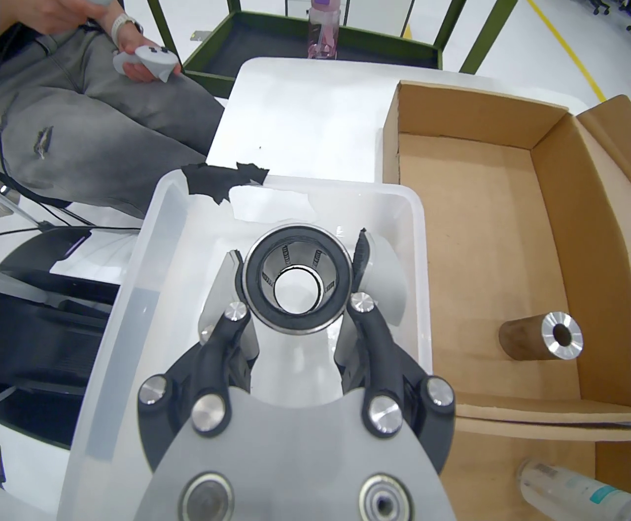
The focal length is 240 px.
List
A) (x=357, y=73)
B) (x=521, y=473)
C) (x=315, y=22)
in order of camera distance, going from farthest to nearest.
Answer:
(x=315, y=22) → (x=357, y=73) → (x=521, y=473)

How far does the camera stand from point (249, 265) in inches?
4.31

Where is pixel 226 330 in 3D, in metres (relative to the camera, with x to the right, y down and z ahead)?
(-0.028, 0.027, 0.082)

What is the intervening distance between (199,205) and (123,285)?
93 millimetres

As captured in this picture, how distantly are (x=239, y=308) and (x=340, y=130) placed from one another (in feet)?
1.020

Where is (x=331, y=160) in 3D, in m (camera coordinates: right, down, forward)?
(0.033, -0.120, 0.306)

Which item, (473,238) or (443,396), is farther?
(473,238)

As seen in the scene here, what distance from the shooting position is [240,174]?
174 millimetres

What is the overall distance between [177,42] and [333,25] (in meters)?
1.575

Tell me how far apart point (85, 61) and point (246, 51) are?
440 millimetres

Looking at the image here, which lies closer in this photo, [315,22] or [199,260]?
[199,260]

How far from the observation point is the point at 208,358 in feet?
0.237

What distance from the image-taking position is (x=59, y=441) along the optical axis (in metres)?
0.388

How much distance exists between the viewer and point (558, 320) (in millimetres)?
172

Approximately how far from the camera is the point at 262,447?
52mm

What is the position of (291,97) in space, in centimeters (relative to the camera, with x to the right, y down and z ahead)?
(-2.3, -23.4, 35.0)

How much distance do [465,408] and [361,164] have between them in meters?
0.269

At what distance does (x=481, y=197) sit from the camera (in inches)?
10.78

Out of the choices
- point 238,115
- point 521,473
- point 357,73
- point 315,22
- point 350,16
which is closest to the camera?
point 521,473

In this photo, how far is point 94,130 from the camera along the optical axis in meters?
0.361

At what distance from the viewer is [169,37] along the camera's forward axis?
0.496 meters

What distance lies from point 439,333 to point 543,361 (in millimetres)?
106

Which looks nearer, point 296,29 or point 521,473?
point 521,473
